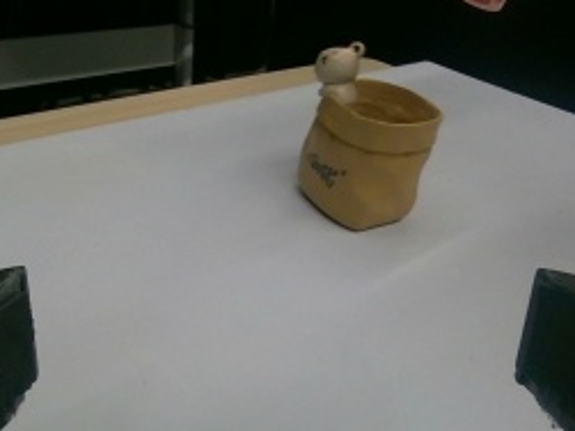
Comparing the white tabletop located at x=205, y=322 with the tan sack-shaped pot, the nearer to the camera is the white tabletop.
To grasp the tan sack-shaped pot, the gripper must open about 7.7 cm.
